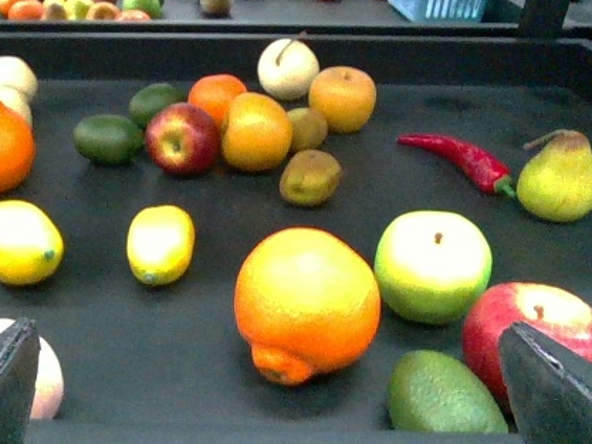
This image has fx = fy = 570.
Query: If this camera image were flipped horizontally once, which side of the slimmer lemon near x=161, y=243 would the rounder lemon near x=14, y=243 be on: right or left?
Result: Right.
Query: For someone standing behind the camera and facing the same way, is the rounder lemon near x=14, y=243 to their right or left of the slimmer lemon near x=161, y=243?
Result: Left.
